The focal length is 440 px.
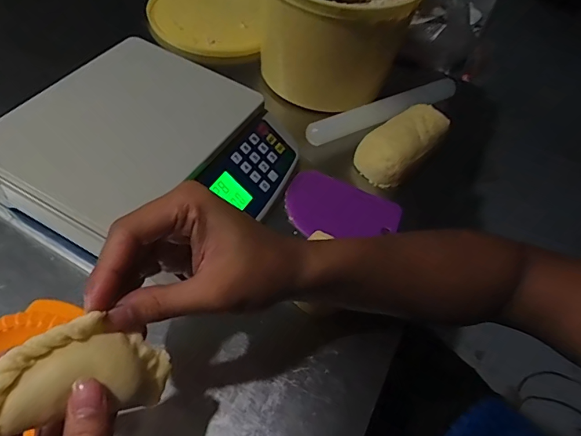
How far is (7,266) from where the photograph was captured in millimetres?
374

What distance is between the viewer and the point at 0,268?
1.223 feet

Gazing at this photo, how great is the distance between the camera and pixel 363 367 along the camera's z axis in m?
0.351

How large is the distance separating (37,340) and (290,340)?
0.759 ft

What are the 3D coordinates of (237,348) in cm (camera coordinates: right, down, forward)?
(-4.2, 10.4, 35.1)

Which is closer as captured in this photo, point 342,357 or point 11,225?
point 342,357

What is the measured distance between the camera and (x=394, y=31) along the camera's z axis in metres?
0.474

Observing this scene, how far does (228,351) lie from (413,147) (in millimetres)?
276

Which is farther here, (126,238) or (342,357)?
(342,357)

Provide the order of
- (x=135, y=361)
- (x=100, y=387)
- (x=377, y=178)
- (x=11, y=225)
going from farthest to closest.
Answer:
(x=377, y=178), (x=11, y=225), (x=135, y=361), (x=100, y=387)

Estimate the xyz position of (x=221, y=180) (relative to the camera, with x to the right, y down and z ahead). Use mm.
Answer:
(-64, -35, 412)

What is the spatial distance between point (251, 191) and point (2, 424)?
281 millimetres

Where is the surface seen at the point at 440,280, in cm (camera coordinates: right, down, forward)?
(11.7, 4.9, 34.3)

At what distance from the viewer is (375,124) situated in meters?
0.504

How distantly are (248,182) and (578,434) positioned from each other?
1100 millimetres

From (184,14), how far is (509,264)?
20.86 inches

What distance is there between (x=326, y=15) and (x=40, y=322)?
0.363 m

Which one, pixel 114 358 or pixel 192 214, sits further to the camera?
pixel 192 214

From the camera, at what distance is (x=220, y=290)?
0.787 ft

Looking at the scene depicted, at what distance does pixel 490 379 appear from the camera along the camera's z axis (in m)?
1.175

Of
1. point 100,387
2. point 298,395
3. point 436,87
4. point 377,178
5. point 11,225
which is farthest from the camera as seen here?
point 436,87

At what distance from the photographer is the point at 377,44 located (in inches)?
18.83

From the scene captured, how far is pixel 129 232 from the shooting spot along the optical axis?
0.228m
